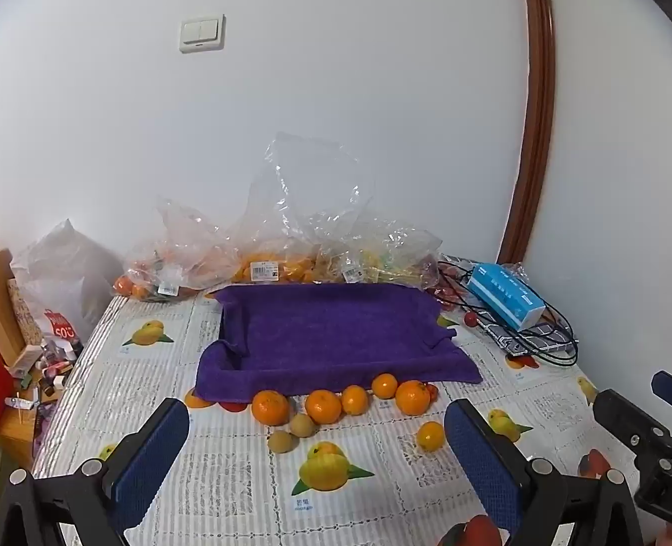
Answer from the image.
| z offset the surface at (260,360) from the surface at (154,406) | 0.096 m |
| sensor-to-surface at (435,246) distance | 0.500 m |
| depth at the surface at (95,237) | 0.567 m |
| the surface at (319,132) z distance from camera | 0.593 m |
| true distance the surface at (154,406) to the surface at (95,237) | 0.507 m |
| true distance the surface at (534,96) to the surface at (435,246) | 0.568 m |
| range to the surface at (534,96) | 0.587 m |
